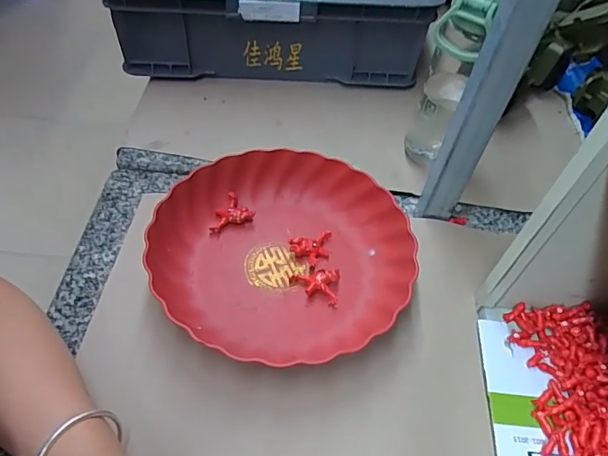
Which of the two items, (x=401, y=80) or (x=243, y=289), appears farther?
(x=401, y=80)

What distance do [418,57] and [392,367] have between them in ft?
1.447

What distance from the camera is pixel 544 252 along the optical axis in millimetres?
376

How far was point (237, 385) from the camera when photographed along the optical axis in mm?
381

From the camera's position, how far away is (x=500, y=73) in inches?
15.25

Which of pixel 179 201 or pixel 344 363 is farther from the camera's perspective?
pixel 179 201

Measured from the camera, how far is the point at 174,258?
0.449 metres

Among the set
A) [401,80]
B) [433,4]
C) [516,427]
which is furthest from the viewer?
[401,80]

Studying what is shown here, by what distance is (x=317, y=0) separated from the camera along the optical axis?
579mm

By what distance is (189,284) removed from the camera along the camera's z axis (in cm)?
44.4

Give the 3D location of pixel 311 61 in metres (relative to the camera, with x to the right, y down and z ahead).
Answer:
(0.009, -0.231, 0.664)

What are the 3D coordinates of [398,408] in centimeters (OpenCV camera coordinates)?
(7.6, 14.8, 37.3)

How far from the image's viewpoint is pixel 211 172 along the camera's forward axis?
19.27 inches

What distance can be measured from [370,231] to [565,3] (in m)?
0.504

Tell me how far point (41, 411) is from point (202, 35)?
19.22 inches

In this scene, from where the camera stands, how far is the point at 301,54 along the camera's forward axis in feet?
2.141

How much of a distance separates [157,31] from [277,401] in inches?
18.89

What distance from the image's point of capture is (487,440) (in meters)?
0.356

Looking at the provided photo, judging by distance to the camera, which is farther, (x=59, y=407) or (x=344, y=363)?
(x=344, y=363)

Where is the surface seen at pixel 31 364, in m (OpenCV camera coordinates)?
(-0.189, 0.095, 0.307)

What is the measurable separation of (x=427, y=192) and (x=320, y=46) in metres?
0.264

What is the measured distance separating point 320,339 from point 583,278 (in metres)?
0.225

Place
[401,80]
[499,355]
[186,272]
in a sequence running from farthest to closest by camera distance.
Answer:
[401,80], [186,272], [499,355]
